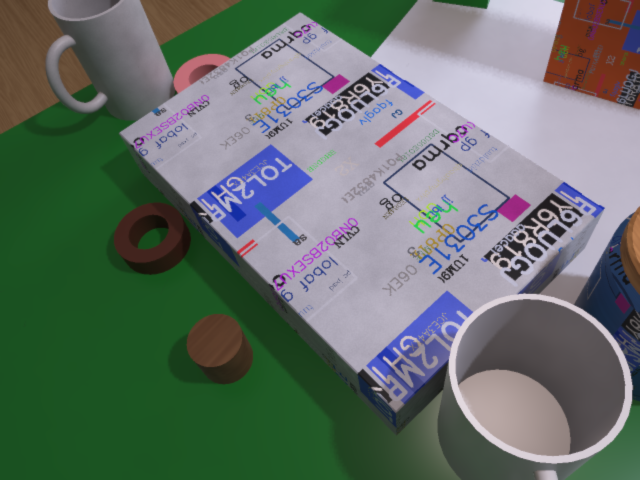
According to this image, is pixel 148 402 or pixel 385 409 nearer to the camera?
pixel 385 409

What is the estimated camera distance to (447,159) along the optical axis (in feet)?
1.377

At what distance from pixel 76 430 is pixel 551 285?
343mm

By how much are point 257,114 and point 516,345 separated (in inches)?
10.17

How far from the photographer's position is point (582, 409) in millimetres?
334

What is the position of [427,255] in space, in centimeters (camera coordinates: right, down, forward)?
(6.9, 1.0, 38.0)

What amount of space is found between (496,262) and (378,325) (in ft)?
0.281

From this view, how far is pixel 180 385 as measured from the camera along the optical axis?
16.12 inches

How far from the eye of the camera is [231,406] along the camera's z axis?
39.7 cm

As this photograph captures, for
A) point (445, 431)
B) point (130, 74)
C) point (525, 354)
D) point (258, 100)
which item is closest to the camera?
point (445, 431)

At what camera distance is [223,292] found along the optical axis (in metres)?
0.445

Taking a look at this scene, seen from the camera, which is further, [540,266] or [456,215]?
[456,215]

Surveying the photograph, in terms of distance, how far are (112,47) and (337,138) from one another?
0.675 feet

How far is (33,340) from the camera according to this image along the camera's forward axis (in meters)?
0.442

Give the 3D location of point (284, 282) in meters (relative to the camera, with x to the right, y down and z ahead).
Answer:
(-0.023, 0.027, 0.382)

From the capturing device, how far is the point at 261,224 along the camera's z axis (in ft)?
1.340

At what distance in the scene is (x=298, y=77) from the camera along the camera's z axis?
1.581ft
